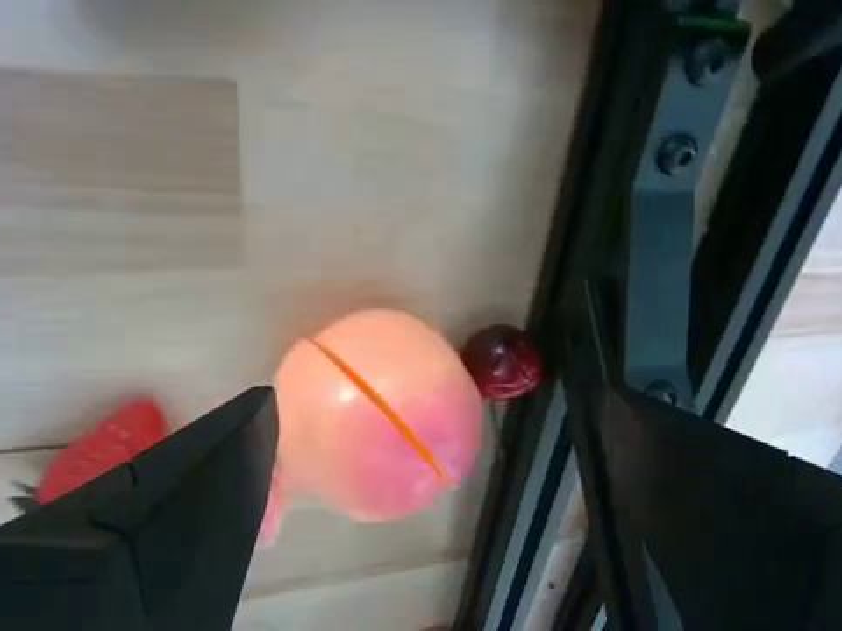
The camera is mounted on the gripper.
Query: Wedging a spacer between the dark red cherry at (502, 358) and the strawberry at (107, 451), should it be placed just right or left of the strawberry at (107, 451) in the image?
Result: right
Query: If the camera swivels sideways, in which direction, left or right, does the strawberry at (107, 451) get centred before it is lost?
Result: left
